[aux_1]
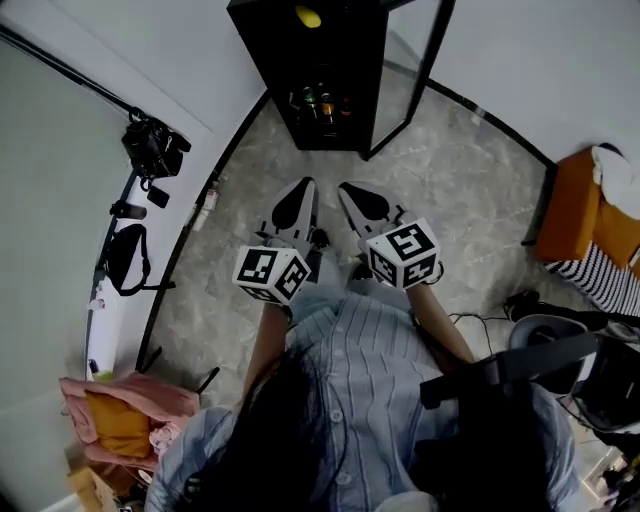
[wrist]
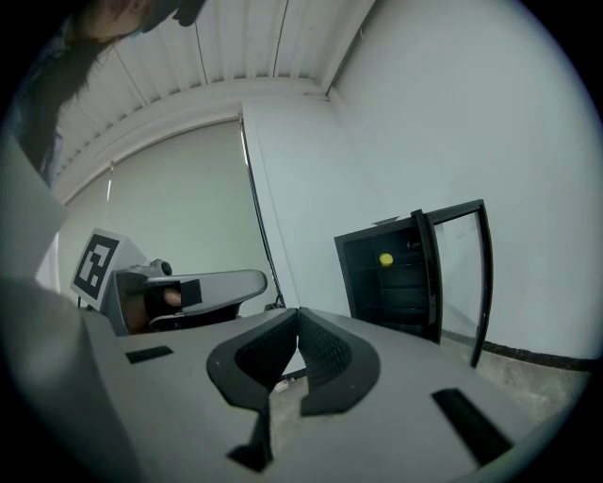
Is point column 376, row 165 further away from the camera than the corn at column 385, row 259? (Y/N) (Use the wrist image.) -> Y
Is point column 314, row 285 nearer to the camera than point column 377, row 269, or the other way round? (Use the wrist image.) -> point column 377, row 269
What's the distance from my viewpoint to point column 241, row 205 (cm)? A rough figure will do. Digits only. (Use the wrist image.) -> 115
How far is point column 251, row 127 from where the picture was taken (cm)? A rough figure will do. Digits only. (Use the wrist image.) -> 103
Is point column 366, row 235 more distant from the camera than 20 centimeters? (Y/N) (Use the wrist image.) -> Y
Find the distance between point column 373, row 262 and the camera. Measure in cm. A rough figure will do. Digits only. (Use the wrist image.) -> 78
